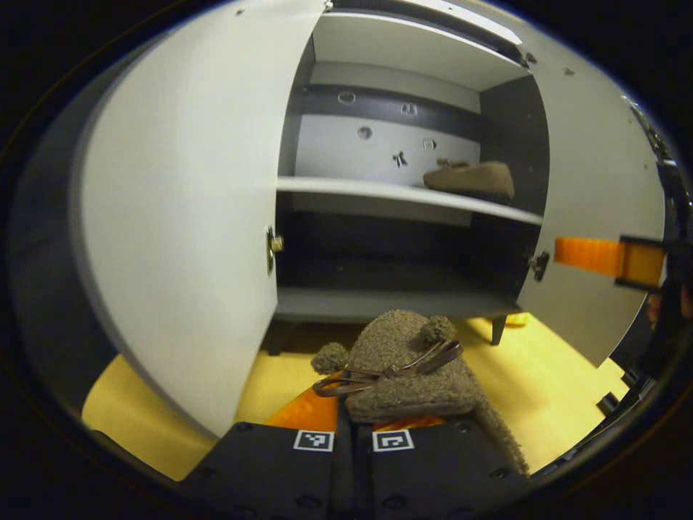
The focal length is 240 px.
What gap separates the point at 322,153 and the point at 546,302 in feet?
1.988

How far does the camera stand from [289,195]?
0.519 m

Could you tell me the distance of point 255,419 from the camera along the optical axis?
23.7 centimetres

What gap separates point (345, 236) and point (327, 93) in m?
0.441

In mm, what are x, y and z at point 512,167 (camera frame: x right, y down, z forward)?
(386, -250, 394)

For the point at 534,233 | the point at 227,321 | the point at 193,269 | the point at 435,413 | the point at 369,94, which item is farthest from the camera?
the point at 369,94

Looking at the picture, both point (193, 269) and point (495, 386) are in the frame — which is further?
point (495, 386)

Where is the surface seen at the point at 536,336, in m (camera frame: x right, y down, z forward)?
(0.511, 0.234, 0.431)

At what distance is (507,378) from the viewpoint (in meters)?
0.314

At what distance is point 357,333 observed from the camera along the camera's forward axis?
0.471 m

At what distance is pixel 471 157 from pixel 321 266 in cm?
52.6

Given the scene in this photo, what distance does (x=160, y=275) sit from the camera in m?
0.085

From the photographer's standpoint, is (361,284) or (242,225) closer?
(242,225)

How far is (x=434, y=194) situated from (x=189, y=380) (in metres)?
0.347

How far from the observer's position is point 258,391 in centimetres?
29.2

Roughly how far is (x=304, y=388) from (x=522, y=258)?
0.491m

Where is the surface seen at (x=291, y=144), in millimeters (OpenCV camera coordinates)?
(-114, -271, 415)

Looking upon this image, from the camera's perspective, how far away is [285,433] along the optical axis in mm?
61

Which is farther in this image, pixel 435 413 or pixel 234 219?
pixel 234 219

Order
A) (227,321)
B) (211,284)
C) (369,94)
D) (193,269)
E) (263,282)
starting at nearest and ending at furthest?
(193,269)
(211,284)
(227,321)
(263,282)
(369,94)

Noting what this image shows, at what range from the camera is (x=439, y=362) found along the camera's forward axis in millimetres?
97

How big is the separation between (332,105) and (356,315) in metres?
0.549

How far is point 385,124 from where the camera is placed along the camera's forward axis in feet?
1.584
